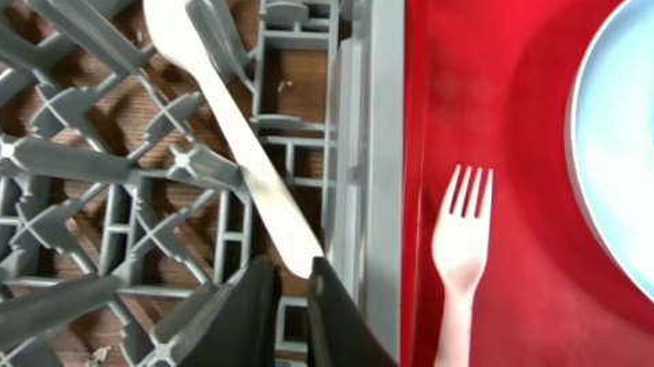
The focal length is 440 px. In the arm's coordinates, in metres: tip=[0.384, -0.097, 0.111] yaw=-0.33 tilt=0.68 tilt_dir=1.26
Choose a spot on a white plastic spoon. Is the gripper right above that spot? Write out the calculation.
White plastic spoon: pixel (215, 111)
Where the gripper would land: (296, 252)
Gap right in the picture ≈ -0.037 m
Gap up in the picture ≈ 0.060 m
Picture right, in the arm's axes = (cos(yaw), sin(yaw)) = (cos(-0.33), sin(-0.33)) = (0.946, -0.324)
Picture up, in the arm's axes = (-sin(yaw), cos(yaw)) = (0.324, 0.946)
Move = gap right * picture right + gap up * picture up = -0.037 * (0.946, -0.324) + 0.060 * (0.324, 0.946) = (-0.016, 0.069) m
New position = tip + move = (0.384, -0.097) + (-0.016, 0.069) = (0.368, -0.028) m
Distance to move = sqrt((-0.016)^2 + 0.069^2) = 0.071 m
Lined up (within 0.02 m)? 0.071 >= 0.02, so no
